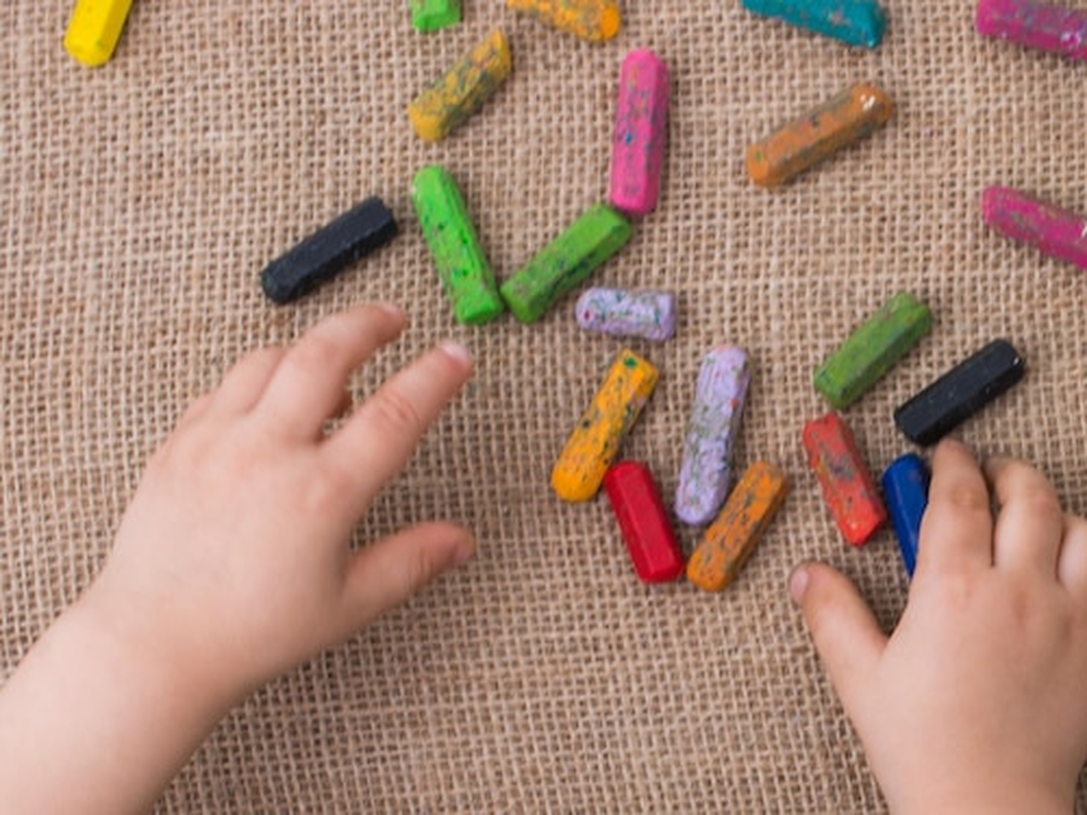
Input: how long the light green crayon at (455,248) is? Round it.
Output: 0.04 m.
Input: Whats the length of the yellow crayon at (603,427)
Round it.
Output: Around 0.04 m long.
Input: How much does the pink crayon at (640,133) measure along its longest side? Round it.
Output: Roughly 0.04 m.
